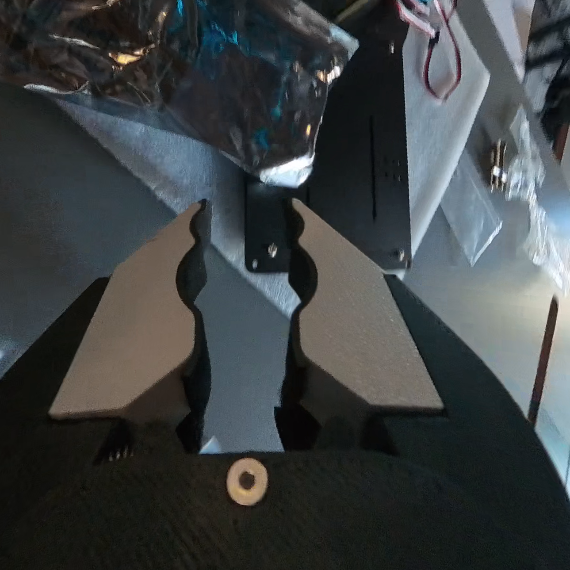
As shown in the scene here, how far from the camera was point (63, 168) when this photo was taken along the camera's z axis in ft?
0.39

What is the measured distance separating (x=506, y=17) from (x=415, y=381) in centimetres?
130.3

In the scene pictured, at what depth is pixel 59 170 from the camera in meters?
0.12

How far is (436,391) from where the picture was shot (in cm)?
7.3

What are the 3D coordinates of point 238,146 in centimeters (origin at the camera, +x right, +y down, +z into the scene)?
(-1.9, -5.6, 13.4)

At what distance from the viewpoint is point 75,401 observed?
0.214 feet

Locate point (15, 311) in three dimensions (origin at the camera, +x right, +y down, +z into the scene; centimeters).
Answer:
(-9.2, 0.8, 11.6)

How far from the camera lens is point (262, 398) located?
7.23 inches

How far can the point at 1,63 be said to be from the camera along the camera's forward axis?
0.304 feet

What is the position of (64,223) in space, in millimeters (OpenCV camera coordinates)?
(-82, -23, 122)

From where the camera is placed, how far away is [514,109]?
374 millimetres

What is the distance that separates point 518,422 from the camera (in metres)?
0.07

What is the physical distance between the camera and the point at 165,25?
0.350ft
